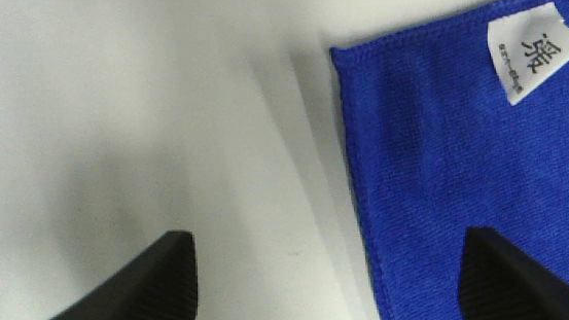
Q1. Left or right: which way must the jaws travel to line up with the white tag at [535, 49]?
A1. The answer is right.

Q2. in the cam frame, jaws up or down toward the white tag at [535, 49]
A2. I'd say up.

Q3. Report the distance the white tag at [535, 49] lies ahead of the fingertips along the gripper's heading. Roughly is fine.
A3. 6 centimetres from the fingertips.

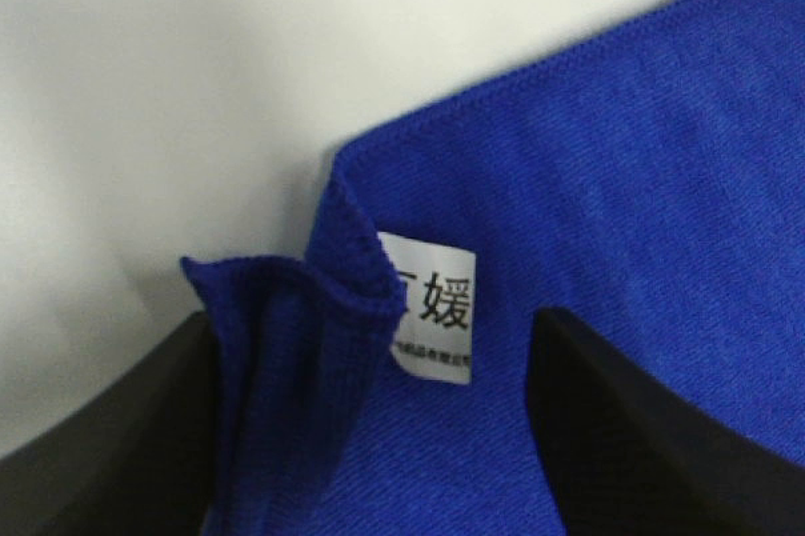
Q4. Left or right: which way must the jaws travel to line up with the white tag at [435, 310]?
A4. The answer is right.

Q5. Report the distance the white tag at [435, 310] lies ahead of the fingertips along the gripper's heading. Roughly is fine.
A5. 1 centimetre from the fingertips.

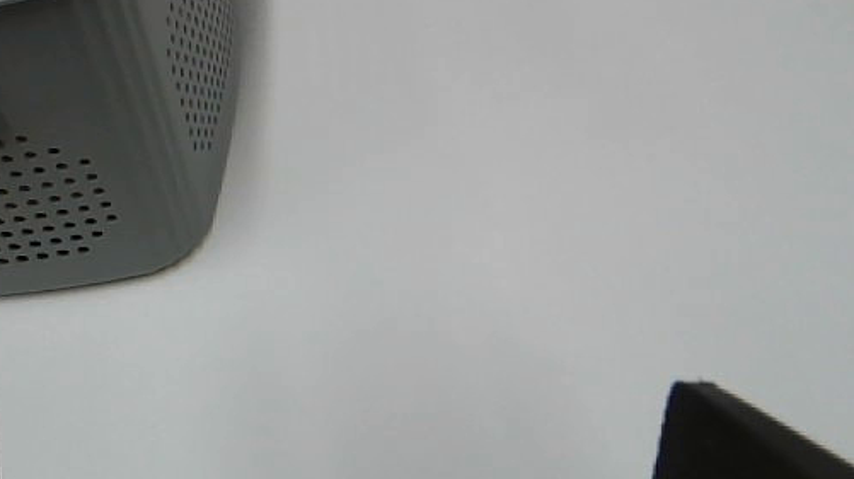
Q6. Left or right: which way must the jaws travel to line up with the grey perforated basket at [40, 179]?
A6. The answer is left.

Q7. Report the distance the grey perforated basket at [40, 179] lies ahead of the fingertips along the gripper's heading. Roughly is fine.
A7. 26 centimetres from the fingertips.

